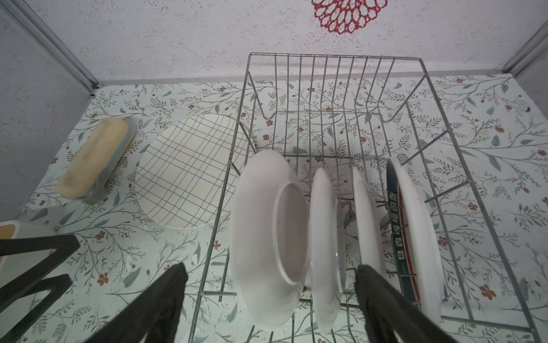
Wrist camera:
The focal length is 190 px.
**Determine whether the gripper is lined up with the plate near <269, 217> to a tolerance of 0.03 m. Return a boolean.**
false

**How far is it, along the gripper's heading, from the fingertips to the plate near <269, 217>? A rough figure will do.**
0.09 m

